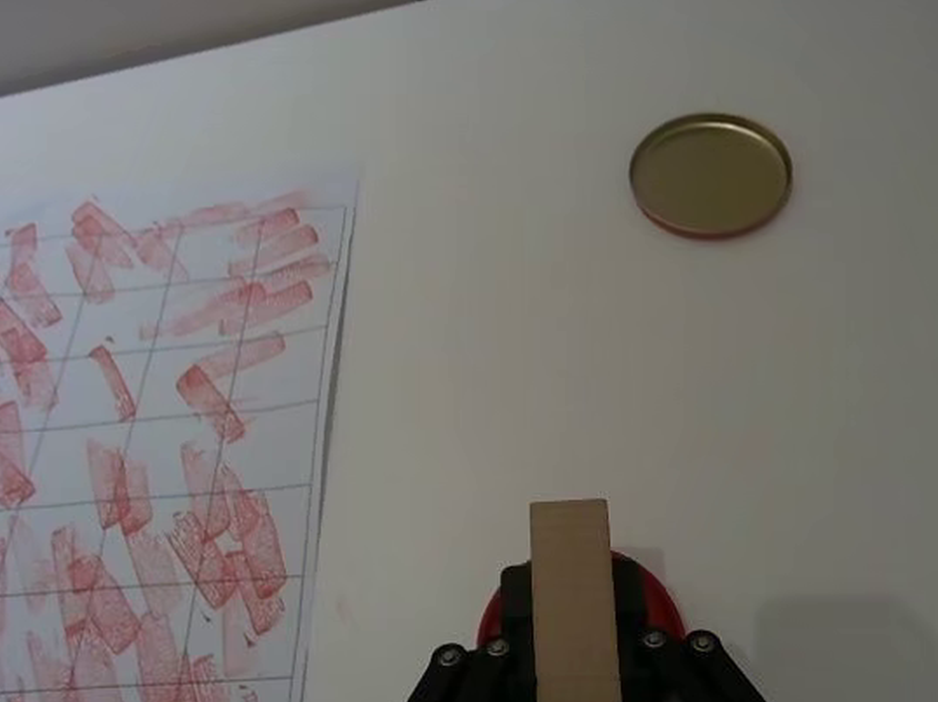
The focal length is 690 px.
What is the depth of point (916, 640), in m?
0.203
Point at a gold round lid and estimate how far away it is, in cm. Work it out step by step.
Position in the image: (712, 173)
Edges: (630, 175), (792, 175)
Apparent span = 792 − 630 = 162 px
Real span ≈ 6.6 cm
Depth = focal length × real span / apparent span = 690 × 6.6 / 162 = 28.1 cm
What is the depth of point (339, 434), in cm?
25.6
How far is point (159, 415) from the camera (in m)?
0.268
